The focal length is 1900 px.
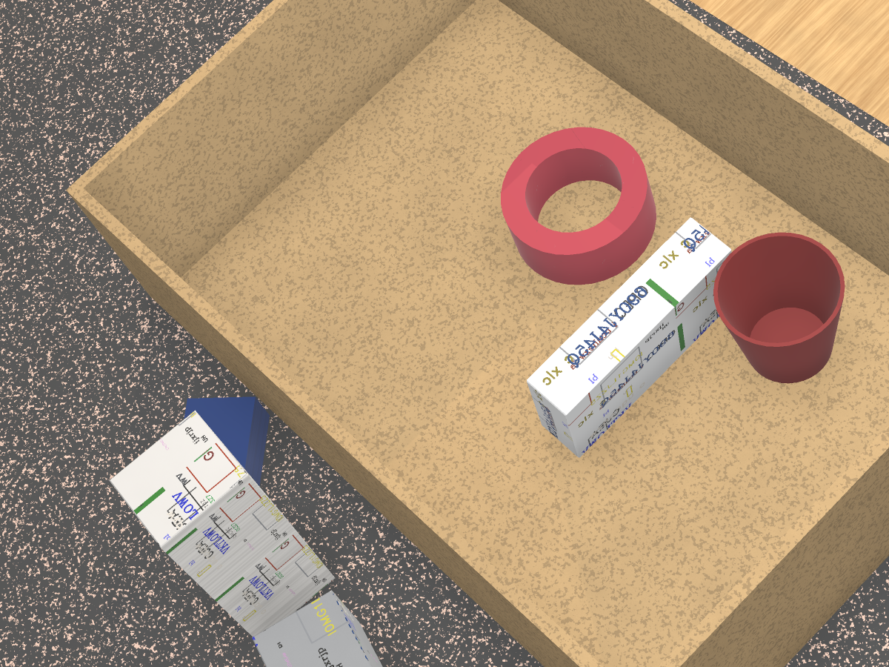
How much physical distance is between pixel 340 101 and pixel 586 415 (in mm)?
388

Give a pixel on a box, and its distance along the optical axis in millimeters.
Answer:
(630,339), 1345 millimeters

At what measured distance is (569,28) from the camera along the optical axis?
1549 mm

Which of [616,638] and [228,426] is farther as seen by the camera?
[228,426]

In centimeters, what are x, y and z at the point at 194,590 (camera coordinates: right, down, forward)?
(-19.1, 19.6, 144.5)

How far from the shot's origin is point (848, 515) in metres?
1.21

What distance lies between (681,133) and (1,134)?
614mm

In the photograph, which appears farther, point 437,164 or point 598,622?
point 437,164

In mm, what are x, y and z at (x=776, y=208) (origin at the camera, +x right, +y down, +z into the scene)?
(258, -97, 1471)

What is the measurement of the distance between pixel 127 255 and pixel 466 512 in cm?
32.5

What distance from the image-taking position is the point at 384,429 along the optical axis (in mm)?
1466

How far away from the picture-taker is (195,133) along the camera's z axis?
148.4 centimetres

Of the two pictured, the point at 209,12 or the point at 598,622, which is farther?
the point at 209,12

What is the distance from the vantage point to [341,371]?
4.917 feet

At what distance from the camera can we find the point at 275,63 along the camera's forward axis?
1.50 meters

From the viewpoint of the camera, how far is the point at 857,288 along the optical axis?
142.3cm

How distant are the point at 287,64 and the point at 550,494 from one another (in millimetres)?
405

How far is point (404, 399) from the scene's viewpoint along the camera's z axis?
4.834ft
